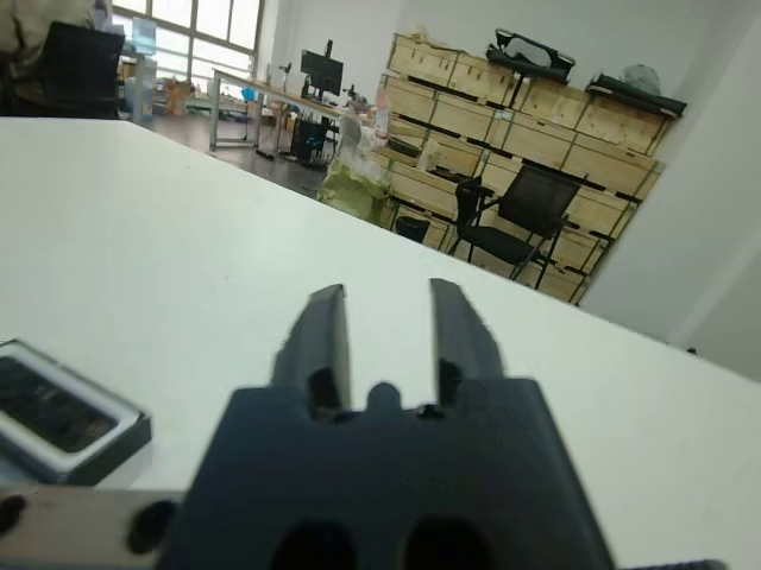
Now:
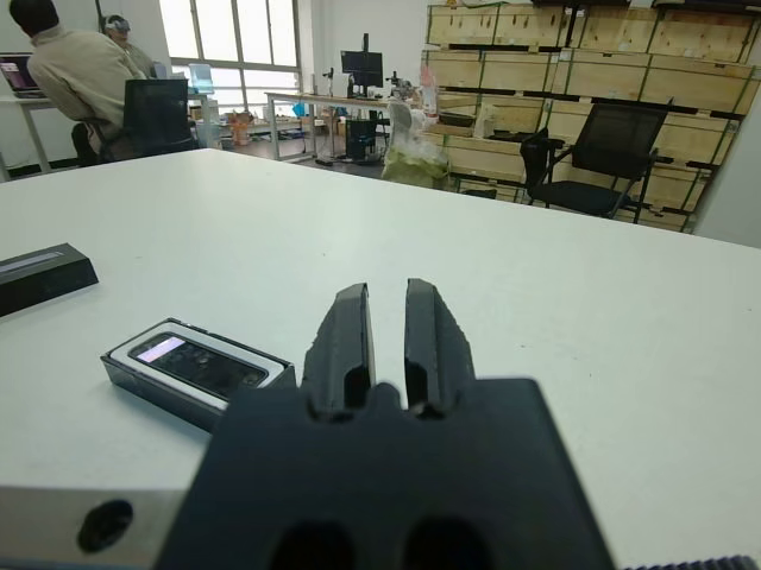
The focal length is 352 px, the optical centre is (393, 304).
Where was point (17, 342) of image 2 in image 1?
out of view
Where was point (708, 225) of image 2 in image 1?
[598, 288]
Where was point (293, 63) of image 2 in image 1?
[250, 46]
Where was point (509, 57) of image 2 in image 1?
[459, 103]
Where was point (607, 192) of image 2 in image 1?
[522, 245]
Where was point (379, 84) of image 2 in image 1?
[336, 92]
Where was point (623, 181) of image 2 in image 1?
[537, 237]
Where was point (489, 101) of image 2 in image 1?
[435, 138]
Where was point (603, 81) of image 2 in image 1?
[534, 146]
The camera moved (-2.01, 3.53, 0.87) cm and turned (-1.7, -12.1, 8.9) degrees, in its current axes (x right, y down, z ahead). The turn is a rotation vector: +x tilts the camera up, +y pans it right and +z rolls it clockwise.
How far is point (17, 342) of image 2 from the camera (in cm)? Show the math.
Match in image 1: out of view, so can't triangulate
Depth ≈ 24.2 cm
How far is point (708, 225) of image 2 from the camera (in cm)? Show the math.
Match in image 1: (598, 288)
Lens distortion: small
Without the rotation = (598, 288) rotated by (1.7, 12.1, -8.9) degrees = (707, 231)
Shift in y = 231 - 225 = 6 px, too small to triangulate
Depth ≈ 204.3 cm
